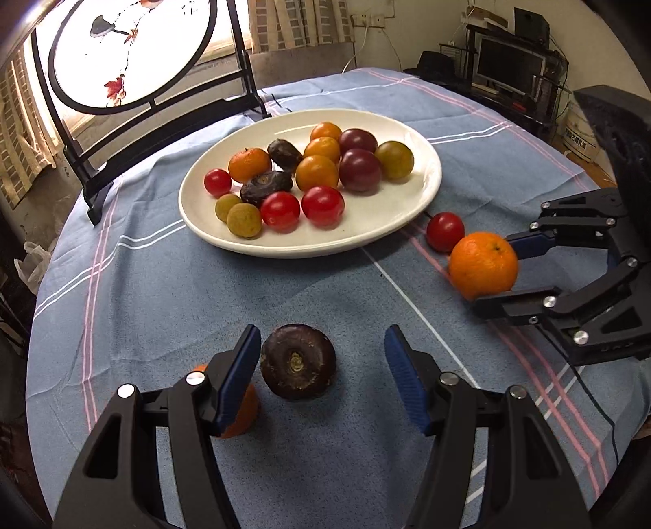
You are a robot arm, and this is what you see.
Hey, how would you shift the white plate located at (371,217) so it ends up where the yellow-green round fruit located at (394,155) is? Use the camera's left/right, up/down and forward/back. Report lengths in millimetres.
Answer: right by 24 / up by 58 / forward by 3
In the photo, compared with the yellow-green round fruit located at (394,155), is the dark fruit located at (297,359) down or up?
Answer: down
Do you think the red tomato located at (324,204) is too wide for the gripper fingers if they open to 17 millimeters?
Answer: Yep
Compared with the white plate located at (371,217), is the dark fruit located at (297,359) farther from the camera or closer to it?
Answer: closer
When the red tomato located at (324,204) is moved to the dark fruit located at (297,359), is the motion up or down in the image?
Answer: down
